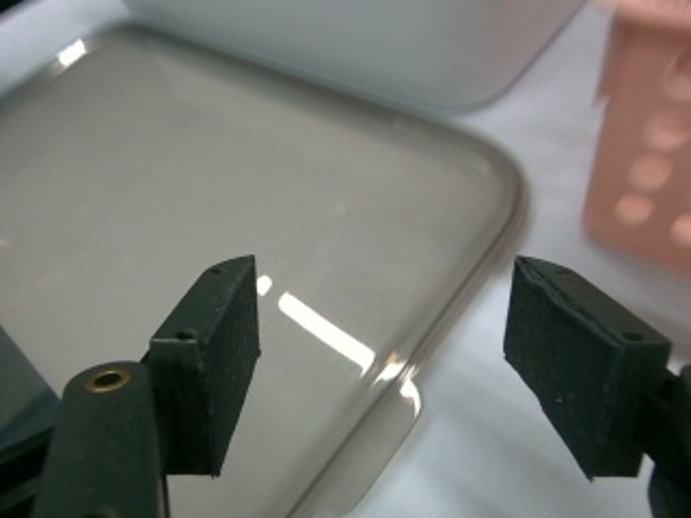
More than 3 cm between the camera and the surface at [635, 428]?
Yes.
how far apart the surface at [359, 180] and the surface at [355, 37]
~6 cm.
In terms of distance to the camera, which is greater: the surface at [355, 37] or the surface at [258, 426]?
The surface at [355, 37].
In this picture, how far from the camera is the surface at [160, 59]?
~28 cm.
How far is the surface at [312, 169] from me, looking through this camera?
~20 cm.
